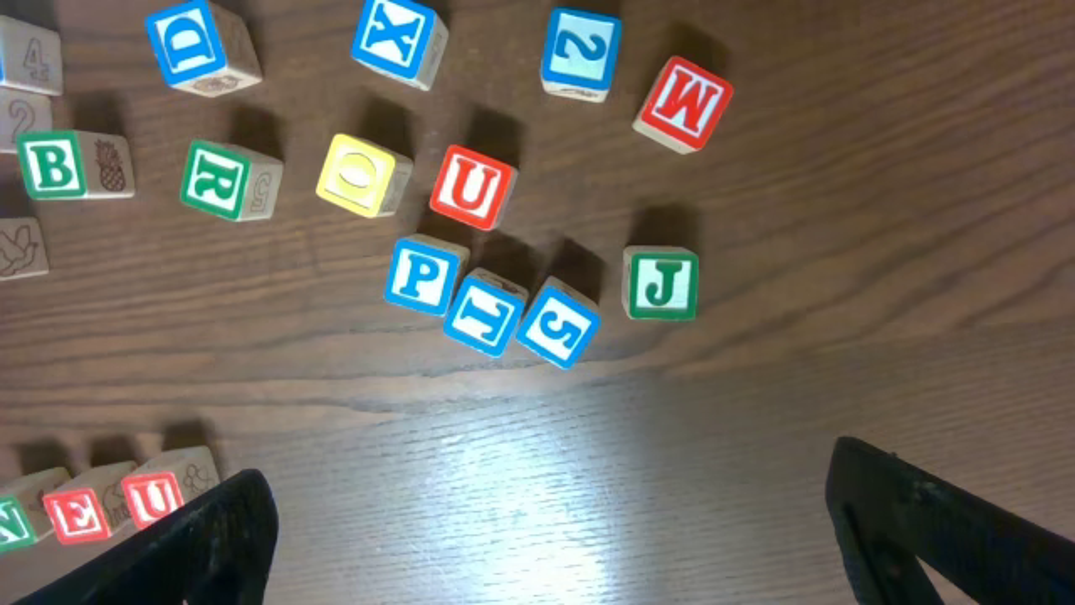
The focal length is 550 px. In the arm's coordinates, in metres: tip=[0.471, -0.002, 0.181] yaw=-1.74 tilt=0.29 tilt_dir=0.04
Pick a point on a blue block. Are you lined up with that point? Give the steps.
Blue block: at (561, 321)
Spot straight below the gripper: (555, 326)
Gap right in the picture ~ 0.003 m
Gap up in the picture ~ 0.002 m
Picture right, in the arm's axes = (cos(yaw), sin(yaw)) = (cos(-1.74), sin(-1.74)) = (-0.168, -0.986)
Picture up, in the arm's axes = (-sin(yaw), cos(yaw)) = (0.986, -0.168)
Move = gap right * picture right + gap up * picture up = 0.003 * (-0.168, -0.986) + 0.002 * (0.986, -0.168) = (0.001, -0.003) m
New position = tip + move = (0.471, -0.002) + (0.001, -0.003) = (0.472, -0.005) m
Length of the move = sqrt(0.001**2 + (-0.003)**2) = 0.003 m
Lined up (within 0.02 m)? 0.003 < 0.02, so yes
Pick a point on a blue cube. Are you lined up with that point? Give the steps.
Blue cube: at (580, 57)
Spot straight below the gripper: (555, 326)
Gap right in the picture ~ 0.010 m
Gap up in the picture ~ 0.116 m
Picture right, in the arm's axes = (cos(yaw), sin(yaw)) = (cos(-1.74), sin(-1.74)) = (-0.168, -0.986)
Picture up, in the arm's axes = (-sin(yaw), cos(yaw)) = (0.986, -0.168)
Move = gap right * picture right + gap up * picture up = 0.010 * (-0.168, -0.986) + 0.116 * (0.986, -0.168) = (0.113, -0.029) m
New position = tip + move = (0.471, -0.002) + (0.113, -0.029) = (0.584, -0.031) m
Length of the move = sqrt(0.113**2 + (-0.029)**2) = 0.117 m
Lined up (within 0.02 m)? 0.117 >= 0.02, so no
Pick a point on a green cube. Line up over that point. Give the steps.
Green cube: at (659, 266)
Spot straight below the gripper: (555, 326)
Gap right in the picture ~ 0.046 m
Gap up in the picture ~ 0.029 m
Picture right, in the arm's axes = (cos(yaw), sin(yaw)) = (cos(-1.74), sin(-1.74)) = (-0.168, -0.986)
Picture up, in the arm's axes = (-sin(yaw), cos(yaw)) = (0.986, -0.168)
Move = gap right * picture right + gap up * picture up = 0.046 * (-0.168, -0.986) + 0.029 * (0.986, -0.168) = (0.021, -0.050) m
New position = tip + move = (0.471, -0.002) + (0.021, -0.050) = (0.492, -0.052) m
Length of the move = sqrt(0.021**2 + (-0.050)**2) = 0.054 m
Already lined up (within 0.02 m)? 0.054 >= 0.02, so no
